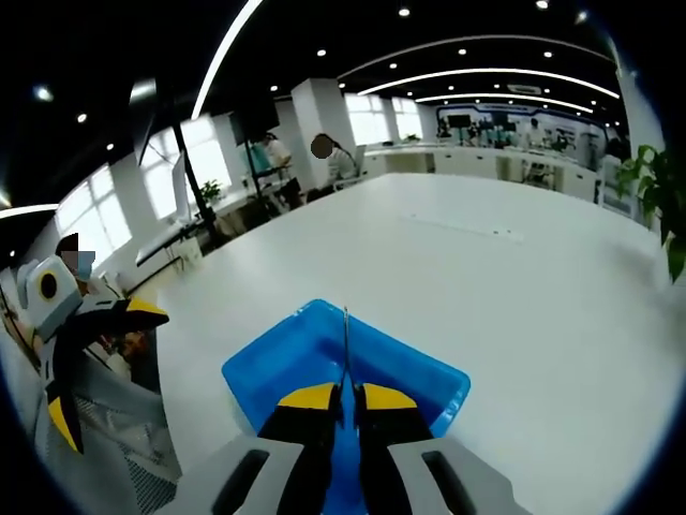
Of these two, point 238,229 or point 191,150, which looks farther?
point 191,150

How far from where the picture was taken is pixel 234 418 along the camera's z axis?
174mm

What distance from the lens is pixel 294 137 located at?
3.778 meters

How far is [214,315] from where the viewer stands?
33.3 centimetres

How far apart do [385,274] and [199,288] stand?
1.332 ft

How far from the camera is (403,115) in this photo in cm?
491.3

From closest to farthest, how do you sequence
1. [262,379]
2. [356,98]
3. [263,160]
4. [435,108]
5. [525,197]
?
[262,379] → [525,197] → [263,160] → [356,98] → [435,108]

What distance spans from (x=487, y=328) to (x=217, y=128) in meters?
4.569

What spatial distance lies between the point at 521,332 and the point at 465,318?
0.070 m

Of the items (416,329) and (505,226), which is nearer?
(416,329)

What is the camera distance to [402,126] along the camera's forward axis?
4.996 metres

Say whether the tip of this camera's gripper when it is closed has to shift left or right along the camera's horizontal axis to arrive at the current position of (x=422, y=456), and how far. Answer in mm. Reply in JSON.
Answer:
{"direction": "right", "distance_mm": 18}

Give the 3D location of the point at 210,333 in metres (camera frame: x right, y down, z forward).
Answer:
(-0.209, 0.089, 0.296)

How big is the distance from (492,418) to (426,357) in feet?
0.289

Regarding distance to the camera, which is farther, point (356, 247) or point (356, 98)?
point (356, 98)

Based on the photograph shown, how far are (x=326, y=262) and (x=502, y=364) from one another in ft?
1.051

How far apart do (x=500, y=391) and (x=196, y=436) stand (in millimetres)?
299

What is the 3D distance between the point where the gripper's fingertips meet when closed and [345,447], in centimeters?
7.5

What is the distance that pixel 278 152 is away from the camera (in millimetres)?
2100

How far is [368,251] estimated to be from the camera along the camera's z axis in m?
0.408

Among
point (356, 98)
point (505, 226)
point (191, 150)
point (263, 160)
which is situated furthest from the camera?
point (356, 98)

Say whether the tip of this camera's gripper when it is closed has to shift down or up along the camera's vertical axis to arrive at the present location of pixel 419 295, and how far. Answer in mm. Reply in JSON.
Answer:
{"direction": "up", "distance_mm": 36}

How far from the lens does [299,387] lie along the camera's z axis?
0.647 feet

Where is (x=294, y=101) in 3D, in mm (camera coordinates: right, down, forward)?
(-975, -3291, 3259)

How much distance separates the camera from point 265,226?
719mm

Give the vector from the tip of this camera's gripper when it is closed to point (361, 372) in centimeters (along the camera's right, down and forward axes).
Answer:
(1.1, 2.9, 7.2)

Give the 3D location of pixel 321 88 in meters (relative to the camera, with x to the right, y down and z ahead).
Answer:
(-0.435, -3.279, 2.943)
